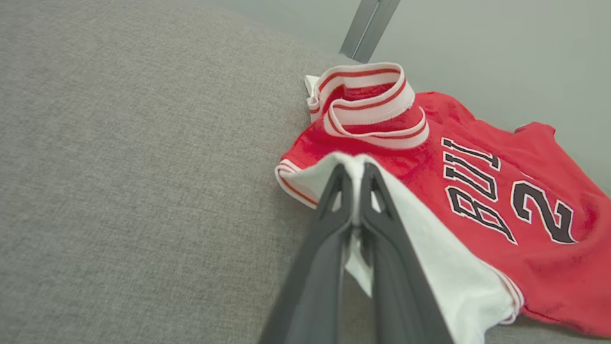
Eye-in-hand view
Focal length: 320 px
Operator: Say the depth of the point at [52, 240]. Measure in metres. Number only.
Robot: 0.157
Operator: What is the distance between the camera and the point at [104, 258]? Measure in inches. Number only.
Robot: 6.2
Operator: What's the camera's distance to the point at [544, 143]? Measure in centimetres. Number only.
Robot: 38.3
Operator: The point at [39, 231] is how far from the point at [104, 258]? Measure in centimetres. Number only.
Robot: 3.2
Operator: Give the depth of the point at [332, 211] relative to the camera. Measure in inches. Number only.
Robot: 3.3
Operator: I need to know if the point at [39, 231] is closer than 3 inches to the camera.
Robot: no
